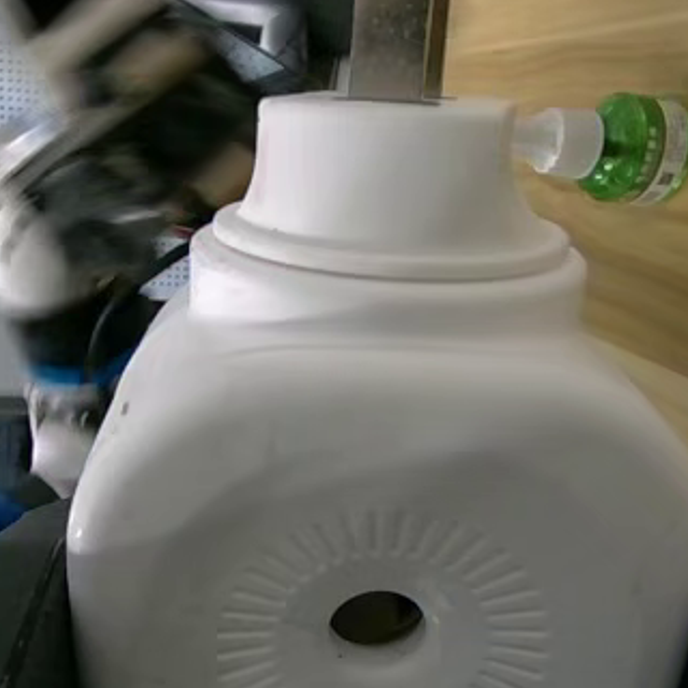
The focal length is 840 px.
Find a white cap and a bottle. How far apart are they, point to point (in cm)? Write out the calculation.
White cap: at (560, 142), depth ≈ 33.9 cm
Bottle: at (626, 149), depth ≈ 34.1 cm
Gap across the image ≈ 2.8 cm
Depth gap = 34.1 - 33.9 = 0.2 cm
Straight-line distance = √(gap across the image² + depth gap²) = √(2.8² + 0.2²) = 2.8 cm
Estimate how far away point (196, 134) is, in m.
0.228
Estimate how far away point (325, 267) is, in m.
0.069
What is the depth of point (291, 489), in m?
0.068
